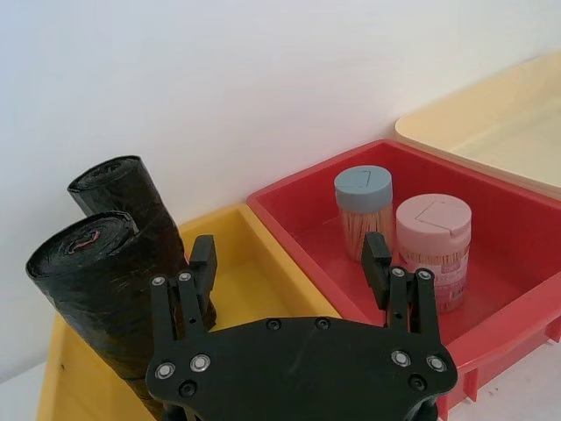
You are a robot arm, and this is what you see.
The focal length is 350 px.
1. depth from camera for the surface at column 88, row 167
The surface at column 88, row 167 sits about 0.284 m away.
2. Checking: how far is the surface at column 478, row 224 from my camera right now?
Roughly 0.326 m.
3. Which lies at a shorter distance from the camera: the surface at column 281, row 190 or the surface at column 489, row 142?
The surface at column 281, row 190 is in front.
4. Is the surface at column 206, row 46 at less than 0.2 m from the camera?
No
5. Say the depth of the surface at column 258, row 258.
About 0.358 m from the camera.
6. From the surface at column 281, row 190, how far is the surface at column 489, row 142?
Somewhere around 0.352 m.
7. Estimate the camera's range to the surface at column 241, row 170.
That's 0.349 m.
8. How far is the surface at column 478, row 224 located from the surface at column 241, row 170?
Roughly 0.235 m in a straight line.
